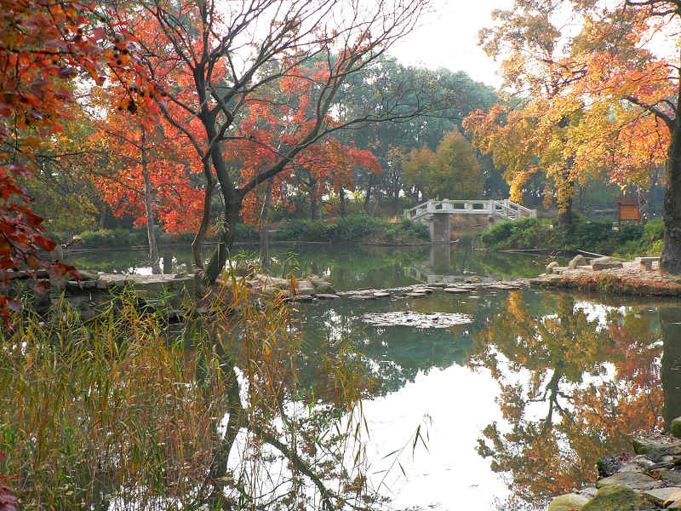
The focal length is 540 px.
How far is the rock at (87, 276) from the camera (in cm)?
760.7
